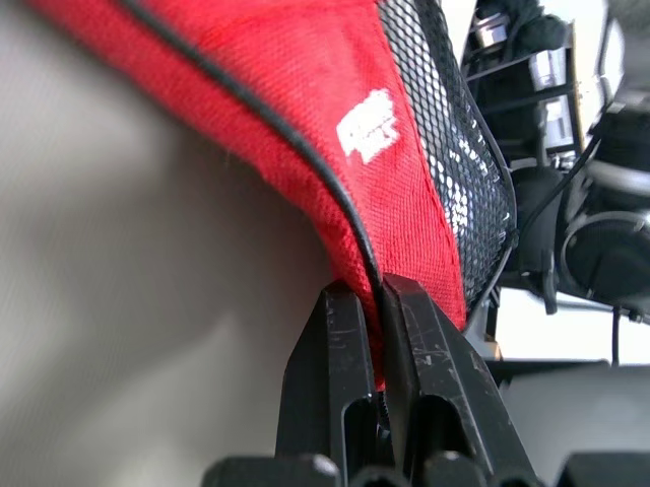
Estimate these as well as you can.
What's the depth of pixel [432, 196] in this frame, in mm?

126 mm.

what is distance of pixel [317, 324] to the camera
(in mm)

73 mm.

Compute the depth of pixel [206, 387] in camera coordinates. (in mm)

105 mm.

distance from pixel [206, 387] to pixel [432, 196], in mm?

86 mm.

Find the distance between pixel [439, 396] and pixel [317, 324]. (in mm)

24 mm.

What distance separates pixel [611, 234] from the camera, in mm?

252 mm.

